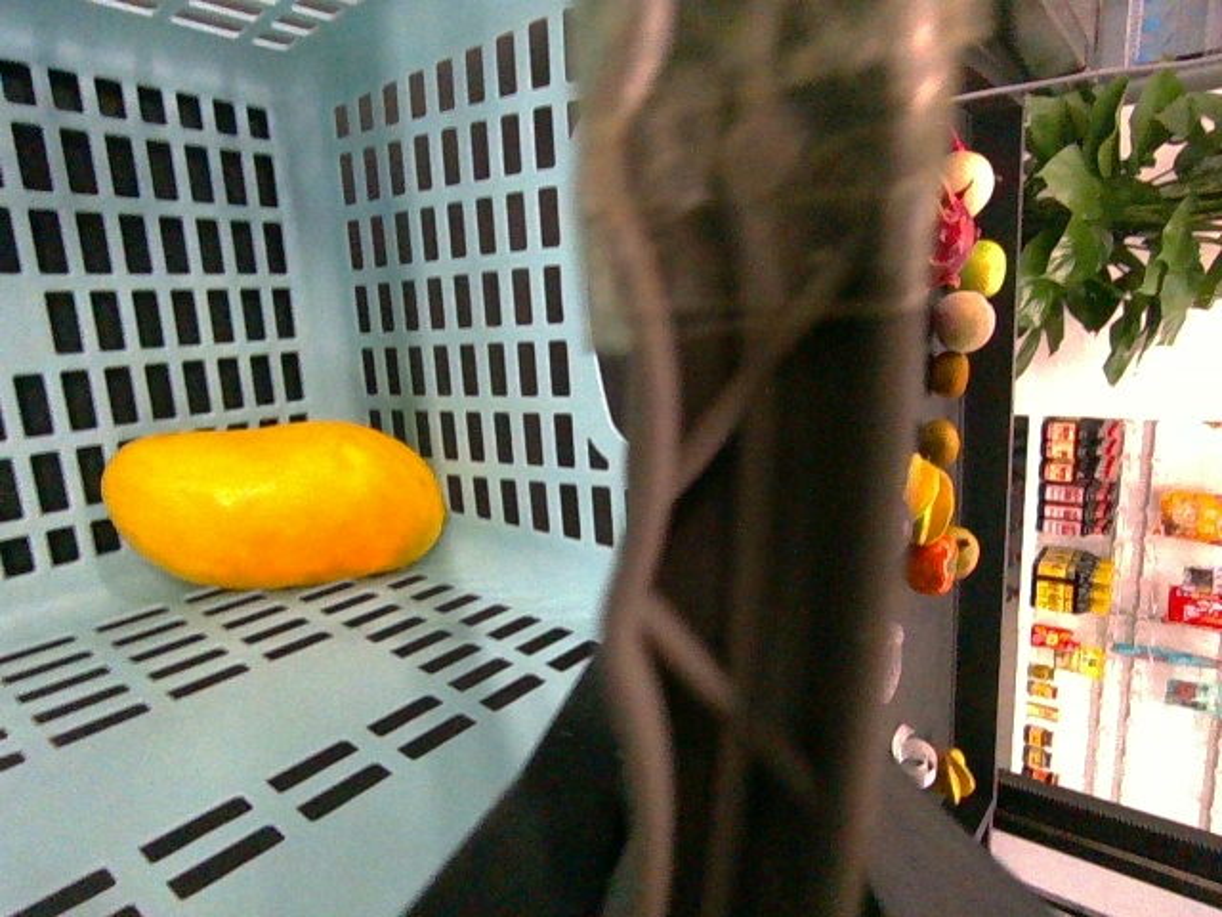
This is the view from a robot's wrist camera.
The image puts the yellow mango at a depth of 10.9 in.
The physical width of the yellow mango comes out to 2.4 in.
